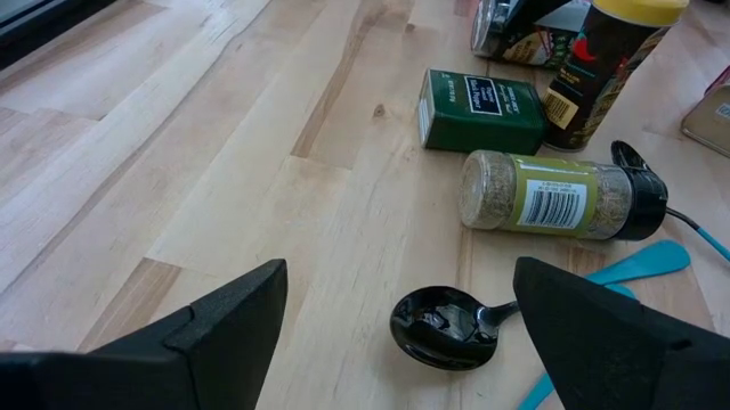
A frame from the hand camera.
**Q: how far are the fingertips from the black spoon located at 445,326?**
The gap is 2.5 in.

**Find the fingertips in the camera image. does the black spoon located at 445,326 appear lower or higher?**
In the camera image, the black spoon located at 445,326 appears lower than the fingertips.

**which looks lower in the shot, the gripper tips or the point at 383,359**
In the shot, the point at 383,359 appears lower than the gripper tips.

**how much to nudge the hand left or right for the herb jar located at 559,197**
Approximately 3.6 in to the right.

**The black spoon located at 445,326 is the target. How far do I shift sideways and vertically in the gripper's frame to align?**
You'd move 0.9 in to the right and 1.9 in down.

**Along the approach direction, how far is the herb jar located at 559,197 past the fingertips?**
I'd say 3.5 in.

